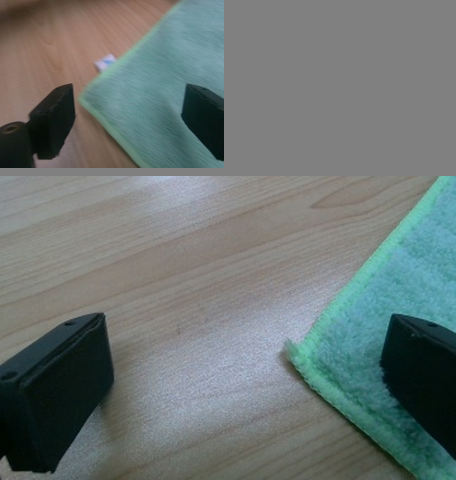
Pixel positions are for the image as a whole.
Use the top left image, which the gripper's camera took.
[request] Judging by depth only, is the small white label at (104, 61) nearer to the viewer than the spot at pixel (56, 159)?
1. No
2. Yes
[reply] 1
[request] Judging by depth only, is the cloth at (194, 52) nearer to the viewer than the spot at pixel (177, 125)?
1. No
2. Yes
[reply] 1
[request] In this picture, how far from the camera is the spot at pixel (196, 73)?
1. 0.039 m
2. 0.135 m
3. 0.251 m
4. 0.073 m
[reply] 2
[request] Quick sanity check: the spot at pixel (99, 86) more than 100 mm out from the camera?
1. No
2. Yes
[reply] 2
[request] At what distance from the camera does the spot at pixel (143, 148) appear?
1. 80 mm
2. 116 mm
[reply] 2
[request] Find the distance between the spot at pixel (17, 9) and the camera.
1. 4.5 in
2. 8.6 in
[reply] 2
